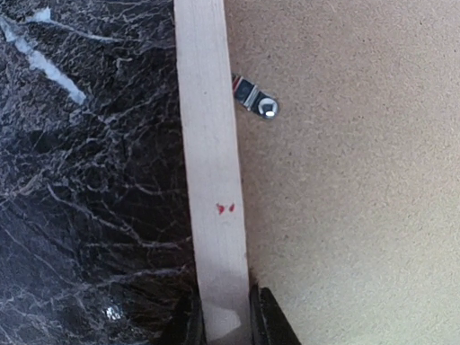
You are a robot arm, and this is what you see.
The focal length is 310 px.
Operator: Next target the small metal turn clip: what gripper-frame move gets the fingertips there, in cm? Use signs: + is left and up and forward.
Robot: (-1.0, 5.6, 3.8)
